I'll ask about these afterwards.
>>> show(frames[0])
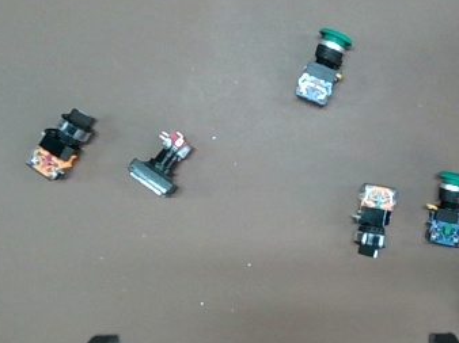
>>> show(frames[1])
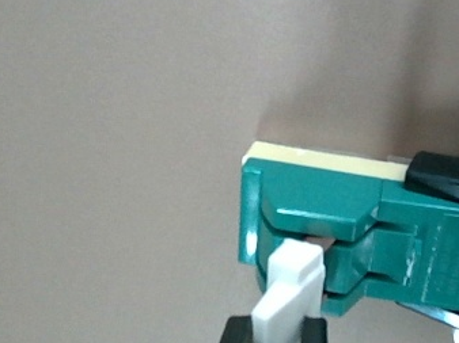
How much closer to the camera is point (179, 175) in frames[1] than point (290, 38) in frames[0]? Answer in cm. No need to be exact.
35
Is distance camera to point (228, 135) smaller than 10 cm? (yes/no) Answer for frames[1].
no
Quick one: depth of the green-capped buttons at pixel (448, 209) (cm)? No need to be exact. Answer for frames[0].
53
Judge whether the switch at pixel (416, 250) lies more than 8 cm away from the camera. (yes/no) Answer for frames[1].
yes
